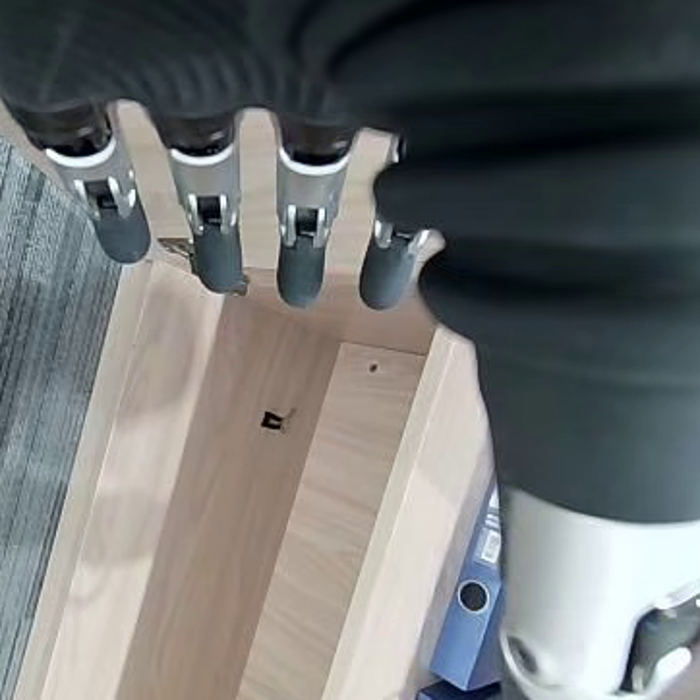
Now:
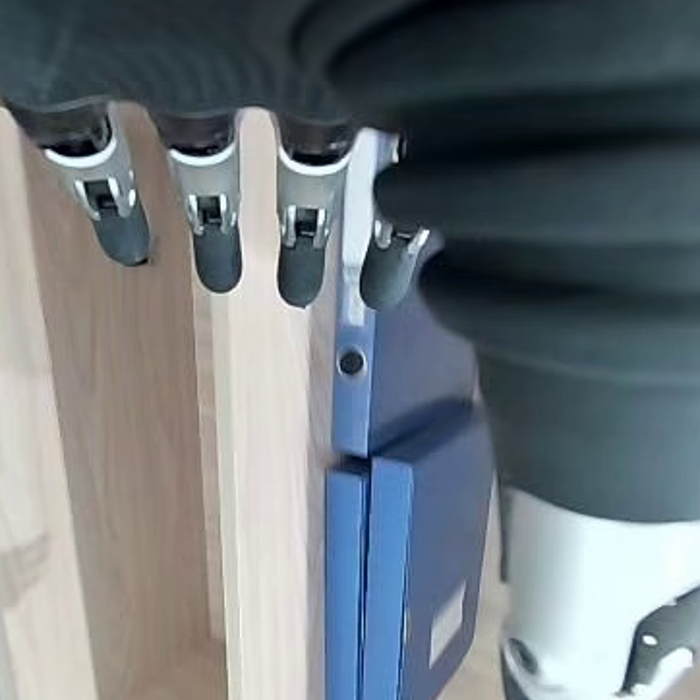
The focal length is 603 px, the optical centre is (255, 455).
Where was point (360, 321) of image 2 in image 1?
[491, 558]
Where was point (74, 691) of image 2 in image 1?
out of view
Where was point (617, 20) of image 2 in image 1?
on the gripper
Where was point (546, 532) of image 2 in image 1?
on the gripper
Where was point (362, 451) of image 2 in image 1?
[459, 686]
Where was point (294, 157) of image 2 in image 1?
on the gripper
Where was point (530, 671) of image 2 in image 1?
on the gripper
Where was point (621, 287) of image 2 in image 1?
on the gripper
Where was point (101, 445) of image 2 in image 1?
[182, 578]
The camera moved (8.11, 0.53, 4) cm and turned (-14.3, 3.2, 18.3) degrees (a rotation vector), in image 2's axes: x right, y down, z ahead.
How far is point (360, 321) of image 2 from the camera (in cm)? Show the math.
Match in image 1: (491, 558)
Lens distortion: small
Corrected for the turn = (491, 558) rotated by (14.3, -3.2, -18.3) degrees = (450, 336)
Parallax in x = 450 - 360 = 90 px
Pixels from centre = 450 - 255 = 195 px
Depth = (focal length * move right - pixels from centre * move ahead) / parallax = (603 * 8.11 - 195 * 4) / 90 = (4890.33 - 780) / 90 = 4110.33 / 90 = 45.7 cm
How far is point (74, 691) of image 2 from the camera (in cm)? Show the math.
Match in image 1: out of view, so can't triangulate
Estimated depth: about 82.9 cm
